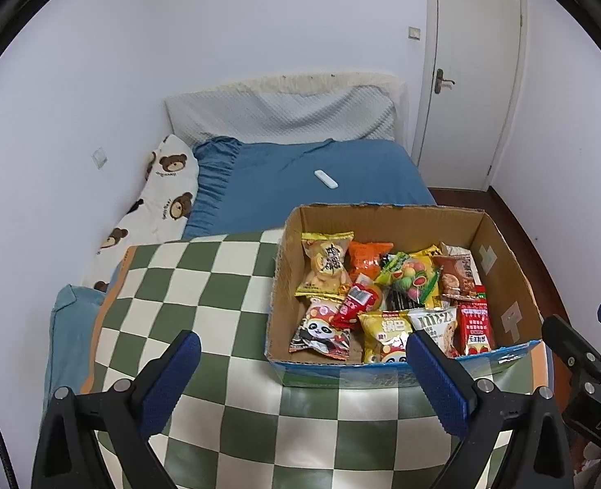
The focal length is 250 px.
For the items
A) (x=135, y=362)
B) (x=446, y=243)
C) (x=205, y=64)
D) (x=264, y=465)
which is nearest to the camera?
(x=264, y=465)

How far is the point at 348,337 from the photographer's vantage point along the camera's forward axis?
1.032ft

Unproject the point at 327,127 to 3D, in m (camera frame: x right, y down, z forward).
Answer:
(0.168, -0.737, 1.462)

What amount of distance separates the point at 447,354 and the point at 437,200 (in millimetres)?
1845

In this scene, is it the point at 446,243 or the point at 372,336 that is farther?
the point at 446,243

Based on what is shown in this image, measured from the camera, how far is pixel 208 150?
1.440 m

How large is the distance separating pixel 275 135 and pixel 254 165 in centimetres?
31.0

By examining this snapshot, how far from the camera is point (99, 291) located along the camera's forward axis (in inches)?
27.47

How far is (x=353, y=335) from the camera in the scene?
334 mm

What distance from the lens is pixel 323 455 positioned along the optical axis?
239 millimetres

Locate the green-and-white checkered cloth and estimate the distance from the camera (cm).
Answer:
[202,291], 40.7 cm

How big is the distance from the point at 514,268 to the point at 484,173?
209.0 centimetres

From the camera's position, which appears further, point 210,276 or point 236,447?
point 210,276

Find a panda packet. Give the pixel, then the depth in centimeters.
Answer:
(321, 334), 31.1 centimeters

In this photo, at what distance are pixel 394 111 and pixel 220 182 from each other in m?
1.136

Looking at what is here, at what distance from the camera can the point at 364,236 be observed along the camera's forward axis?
41.2 cm

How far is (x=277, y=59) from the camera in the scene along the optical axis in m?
1.201

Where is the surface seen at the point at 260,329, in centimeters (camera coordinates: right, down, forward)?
(-6.0, 12.5, 35.5)

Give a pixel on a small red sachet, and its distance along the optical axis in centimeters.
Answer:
(355,303), 31.2 centimeters

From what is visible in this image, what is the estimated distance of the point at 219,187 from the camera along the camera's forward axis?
4.039 feet
